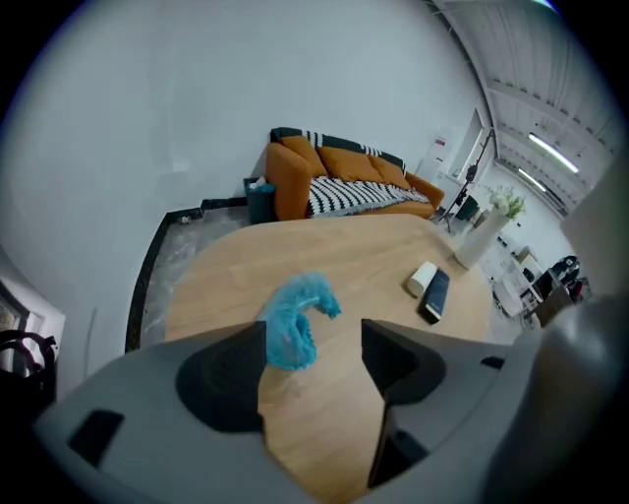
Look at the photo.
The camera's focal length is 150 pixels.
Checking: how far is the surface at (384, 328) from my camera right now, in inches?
about 2.7 in
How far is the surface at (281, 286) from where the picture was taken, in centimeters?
about 23.6 cm
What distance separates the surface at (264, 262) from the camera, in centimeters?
about 26.8 cm
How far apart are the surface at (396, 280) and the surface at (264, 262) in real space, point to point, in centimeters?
about 27.9 cm
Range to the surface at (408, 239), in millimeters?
about 450 mm
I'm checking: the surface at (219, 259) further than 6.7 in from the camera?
yes
